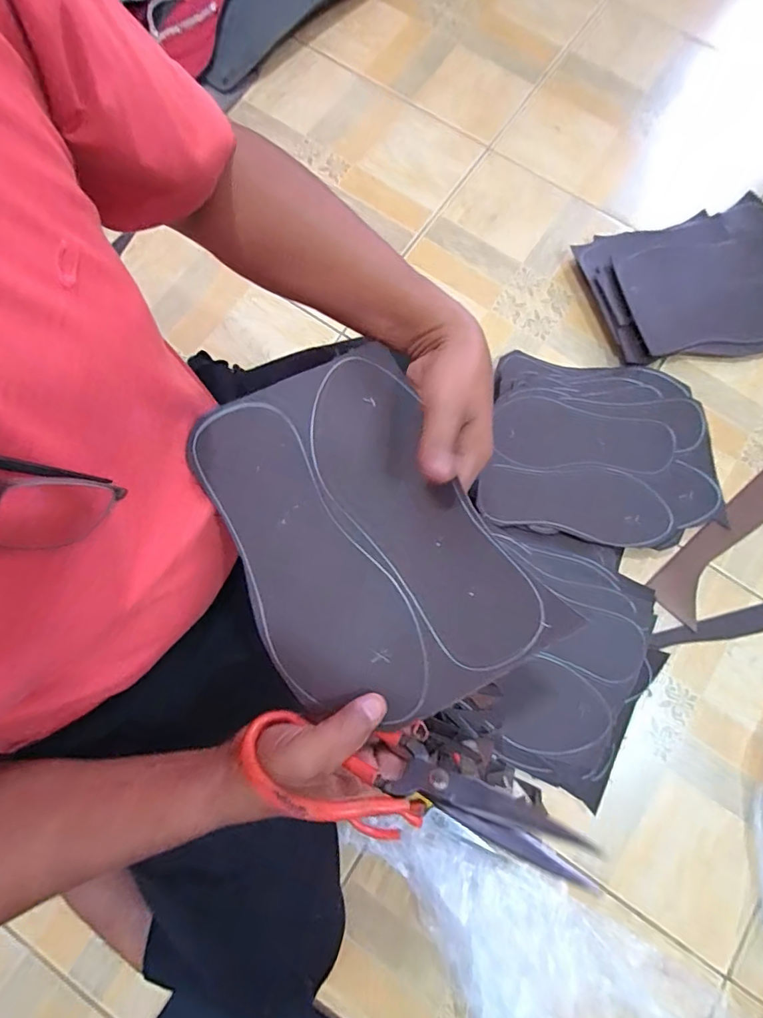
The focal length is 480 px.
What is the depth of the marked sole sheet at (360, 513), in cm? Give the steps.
Opposite edges: (258, 390), (463, 698)
Real size ≈ 25.6 cm
Size in pixels = √((463 - 258)² + (698 - 390)²) = 370 px
Depth = focal length · real size / size in pixels = 480 · 25.6 / 370 = 33.2 cm
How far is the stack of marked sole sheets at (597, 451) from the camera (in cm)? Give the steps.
Opposite edges: (471, 490), (720, 488)
Real size ≈ 33.1 cm
Size in pixels = √((720 - 471)² + (490 - 488)²) = 249 px
Depth = focal length · real size / size in pixels = 480 · 33.1 / 249 = 63.8 cm
